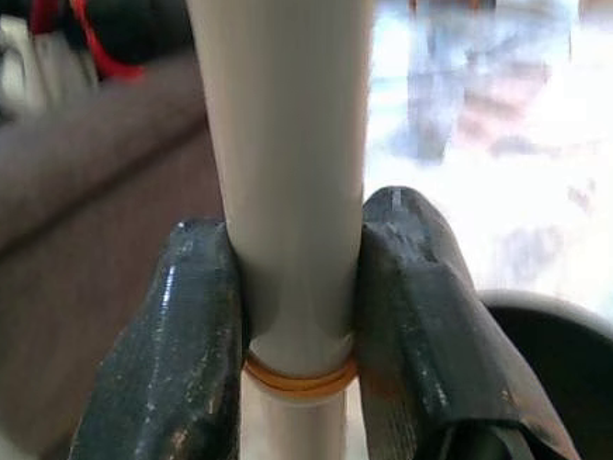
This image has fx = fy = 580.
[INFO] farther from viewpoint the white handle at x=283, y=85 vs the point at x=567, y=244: the point at x=567, y=244
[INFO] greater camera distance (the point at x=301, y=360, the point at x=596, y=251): the point at x=596, y=251
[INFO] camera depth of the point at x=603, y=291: 42.4 inches
